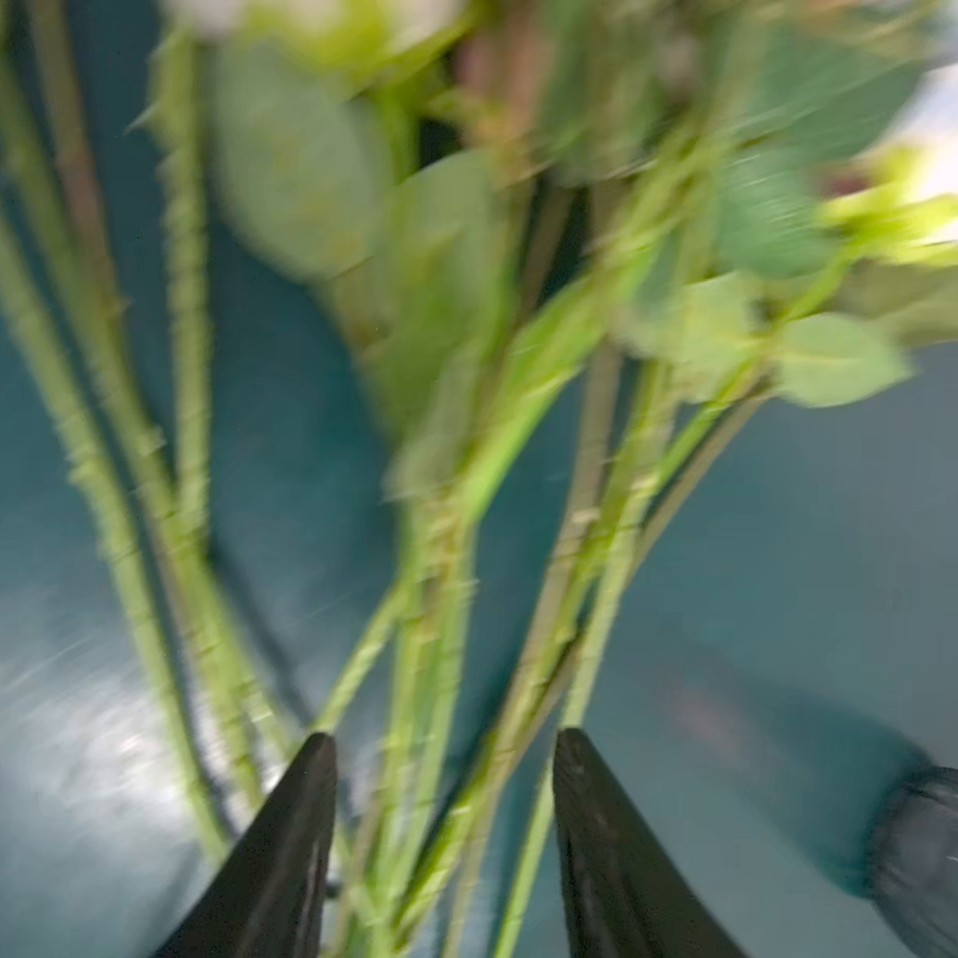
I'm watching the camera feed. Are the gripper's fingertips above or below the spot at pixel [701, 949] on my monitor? The gripper's fingertips appear above the spot at pixel [701, 949] in the image.
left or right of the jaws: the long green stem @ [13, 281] From the hand's current position, the long green stem @ [13, 281] is to the left.
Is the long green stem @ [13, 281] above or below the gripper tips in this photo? In the photo, the long green stem @ [13, 281] is above the gripper tips.
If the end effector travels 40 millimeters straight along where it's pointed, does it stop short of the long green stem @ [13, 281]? Yes.
